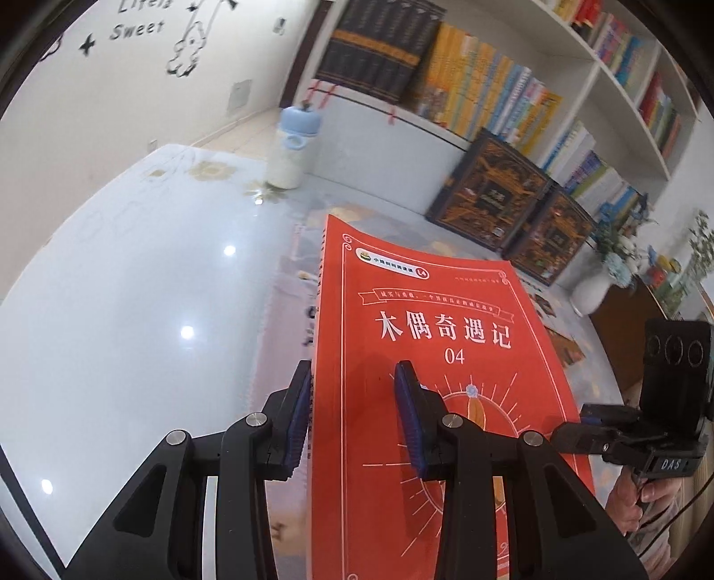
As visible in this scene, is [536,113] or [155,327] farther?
[536,113]

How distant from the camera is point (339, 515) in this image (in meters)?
0.076

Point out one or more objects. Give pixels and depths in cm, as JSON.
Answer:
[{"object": "blue cap", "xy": [300, 121], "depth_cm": 34.3}, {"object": "filled bookshelf", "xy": [491, 94], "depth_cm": 38.9}, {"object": "red paperback", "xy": [423, 340], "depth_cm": 14.7}]

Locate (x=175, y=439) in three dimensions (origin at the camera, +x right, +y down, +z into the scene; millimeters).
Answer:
(-54, 42, 61)

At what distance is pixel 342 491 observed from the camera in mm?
83

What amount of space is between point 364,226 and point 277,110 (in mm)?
4230

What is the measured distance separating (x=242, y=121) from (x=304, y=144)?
311.4cm

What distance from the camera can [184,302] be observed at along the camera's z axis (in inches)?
9.11

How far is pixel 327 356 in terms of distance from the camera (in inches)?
4.66

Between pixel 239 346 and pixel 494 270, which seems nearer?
pixel 494 270

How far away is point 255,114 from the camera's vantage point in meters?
2.786

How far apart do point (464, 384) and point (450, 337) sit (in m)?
0.030

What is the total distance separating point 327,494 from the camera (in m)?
0.081

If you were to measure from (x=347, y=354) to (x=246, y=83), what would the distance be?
3256 mm

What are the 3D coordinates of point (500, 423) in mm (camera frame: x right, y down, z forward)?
(78, 67, 121)

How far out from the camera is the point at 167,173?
13.94 inches

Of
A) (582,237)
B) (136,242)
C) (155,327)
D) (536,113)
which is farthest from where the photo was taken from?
(582,237)

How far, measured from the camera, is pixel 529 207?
0.496 meters
